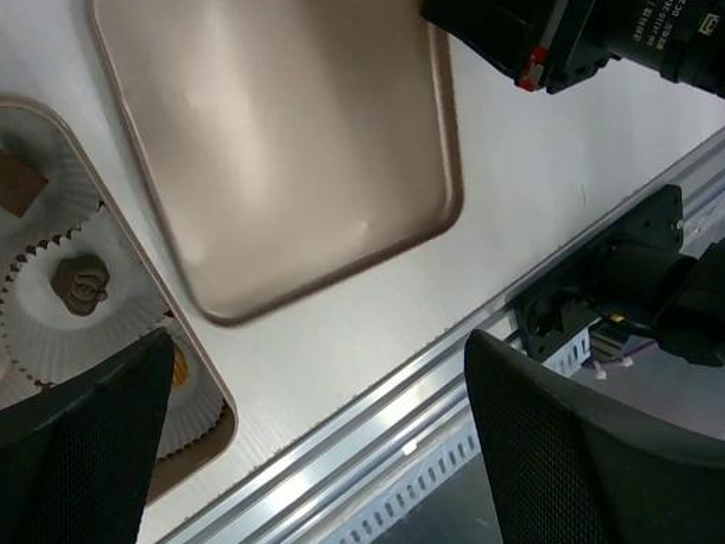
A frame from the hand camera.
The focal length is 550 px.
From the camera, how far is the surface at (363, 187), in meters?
0.331 m.
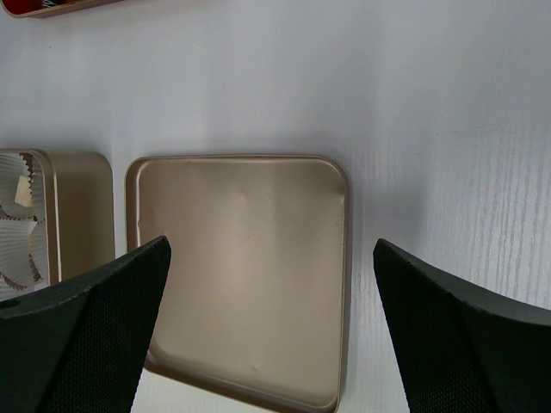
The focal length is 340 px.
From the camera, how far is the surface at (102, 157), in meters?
0.300 m.
